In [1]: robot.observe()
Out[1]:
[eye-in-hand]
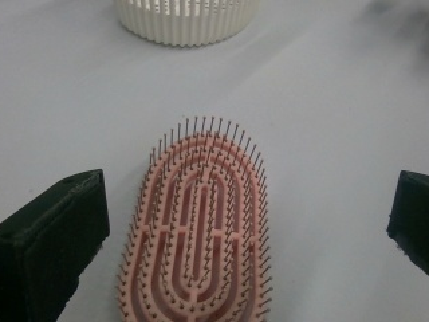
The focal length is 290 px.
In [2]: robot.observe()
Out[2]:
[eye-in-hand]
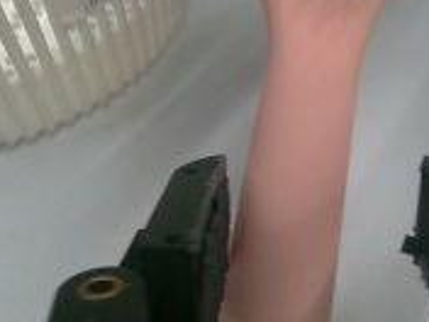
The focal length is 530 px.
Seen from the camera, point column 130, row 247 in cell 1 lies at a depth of 156 mm.
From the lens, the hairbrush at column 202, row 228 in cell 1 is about 161 mm away.
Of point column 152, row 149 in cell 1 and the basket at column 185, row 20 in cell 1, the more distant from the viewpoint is the basket at column 185, row 20 in cell 1.
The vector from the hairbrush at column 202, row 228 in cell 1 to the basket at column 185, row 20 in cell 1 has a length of 167 mm.
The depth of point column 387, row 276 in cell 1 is 164 mm.
